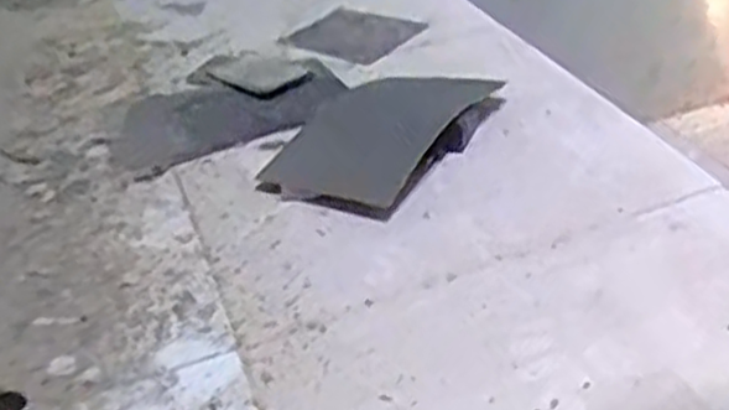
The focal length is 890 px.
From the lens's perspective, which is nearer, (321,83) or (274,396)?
(274,396)

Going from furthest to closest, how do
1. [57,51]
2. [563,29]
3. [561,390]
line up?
[563,29] → [57,51] → [561,390]

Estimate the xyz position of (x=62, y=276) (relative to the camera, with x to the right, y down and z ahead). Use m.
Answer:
(-0.236, 0.057, 0.716)

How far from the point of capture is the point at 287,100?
92.0 cm

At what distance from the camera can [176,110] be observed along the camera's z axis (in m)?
0.949

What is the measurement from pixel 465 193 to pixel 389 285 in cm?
13.6

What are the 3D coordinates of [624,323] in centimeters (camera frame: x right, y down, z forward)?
(17.5, 8.0, 58.9)

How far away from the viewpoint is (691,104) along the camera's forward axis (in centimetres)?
225.8

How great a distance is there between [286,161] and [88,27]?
501mm

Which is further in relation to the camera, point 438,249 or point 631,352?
point 438,249

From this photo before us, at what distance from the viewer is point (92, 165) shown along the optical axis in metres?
0.864

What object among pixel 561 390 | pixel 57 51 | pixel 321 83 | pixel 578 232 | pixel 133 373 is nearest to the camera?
pixel 561 390

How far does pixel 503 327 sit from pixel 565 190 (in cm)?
17.7

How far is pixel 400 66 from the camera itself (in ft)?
3.231

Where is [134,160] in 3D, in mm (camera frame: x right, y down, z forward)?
(-219, -42, 872)

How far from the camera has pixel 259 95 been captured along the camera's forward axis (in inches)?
37.25

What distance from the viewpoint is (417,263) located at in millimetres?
669

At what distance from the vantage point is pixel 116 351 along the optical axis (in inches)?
24.87

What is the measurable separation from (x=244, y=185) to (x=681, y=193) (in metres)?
0.376

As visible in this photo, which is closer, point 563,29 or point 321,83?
point 321,83

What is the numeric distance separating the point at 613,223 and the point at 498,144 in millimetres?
161

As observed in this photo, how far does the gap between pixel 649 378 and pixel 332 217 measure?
0.982 ft

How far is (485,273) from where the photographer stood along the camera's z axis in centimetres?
65.8
